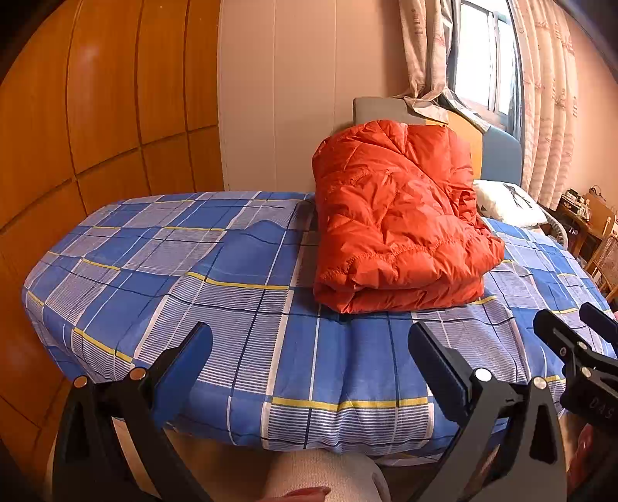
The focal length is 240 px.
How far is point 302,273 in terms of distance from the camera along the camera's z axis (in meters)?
0.34

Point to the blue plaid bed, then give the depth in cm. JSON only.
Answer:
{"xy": [193, 270], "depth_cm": 33.0}

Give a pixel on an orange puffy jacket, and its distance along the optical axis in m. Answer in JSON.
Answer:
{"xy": [394, 228], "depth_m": 0.242}

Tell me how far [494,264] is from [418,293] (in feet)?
0.39

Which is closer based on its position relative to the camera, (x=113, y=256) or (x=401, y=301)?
(x=401, y=301)

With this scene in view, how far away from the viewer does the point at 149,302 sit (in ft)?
0.91

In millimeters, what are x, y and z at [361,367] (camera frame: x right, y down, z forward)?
(54, 109, 219)

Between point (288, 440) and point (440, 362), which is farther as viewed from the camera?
point (288, 440)

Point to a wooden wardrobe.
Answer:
(77, 116)

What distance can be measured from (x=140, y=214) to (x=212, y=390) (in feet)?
1.93

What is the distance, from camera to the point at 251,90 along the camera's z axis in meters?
1.24

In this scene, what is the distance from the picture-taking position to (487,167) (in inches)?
38.20

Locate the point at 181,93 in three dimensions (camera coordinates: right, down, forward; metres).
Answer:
(-0.667, -0.870, 0.891)

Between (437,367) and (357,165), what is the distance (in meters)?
0.28

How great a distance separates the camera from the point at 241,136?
4.722 ft

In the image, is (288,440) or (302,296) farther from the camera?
(302,296)

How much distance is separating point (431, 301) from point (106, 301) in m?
0.48

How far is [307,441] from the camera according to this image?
174mm

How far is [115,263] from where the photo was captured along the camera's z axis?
0.36m

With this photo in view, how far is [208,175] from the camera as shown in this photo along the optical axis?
136.8 centimetres
